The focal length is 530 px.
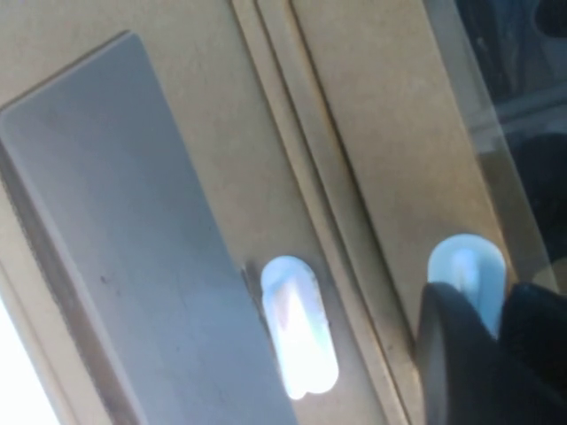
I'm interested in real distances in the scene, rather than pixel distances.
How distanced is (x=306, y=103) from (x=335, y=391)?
0.264ft

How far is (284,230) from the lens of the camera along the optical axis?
0.141 m

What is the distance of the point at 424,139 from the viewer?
12.1cm

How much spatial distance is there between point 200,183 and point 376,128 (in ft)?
0.168

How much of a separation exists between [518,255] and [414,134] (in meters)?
0.038

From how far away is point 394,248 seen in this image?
5.16 inches

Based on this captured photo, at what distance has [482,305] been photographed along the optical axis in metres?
0.121

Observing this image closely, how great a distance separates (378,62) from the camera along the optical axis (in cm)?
12.0

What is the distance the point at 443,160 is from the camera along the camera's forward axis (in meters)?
0.121

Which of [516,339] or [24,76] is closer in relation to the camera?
[516,339]

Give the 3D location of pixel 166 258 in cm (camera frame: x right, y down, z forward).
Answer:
(-3.3, 1.2, 16.1)

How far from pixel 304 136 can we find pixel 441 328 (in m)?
0.059

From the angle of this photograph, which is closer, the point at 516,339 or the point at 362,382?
the point at 516,339

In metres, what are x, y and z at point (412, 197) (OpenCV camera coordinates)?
(0.032, -0.005, 0.126)

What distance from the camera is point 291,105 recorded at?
13.0 centimetres

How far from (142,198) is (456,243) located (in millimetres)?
89

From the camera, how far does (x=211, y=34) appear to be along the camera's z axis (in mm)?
133

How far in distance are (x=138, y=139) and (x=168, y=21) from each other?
34 millimetres

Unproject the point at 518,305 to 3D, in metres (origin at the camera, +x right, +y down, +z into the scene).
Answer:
(0.049, 0.018, 0.109)

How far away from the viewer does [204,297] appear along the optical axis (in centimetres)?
15.9
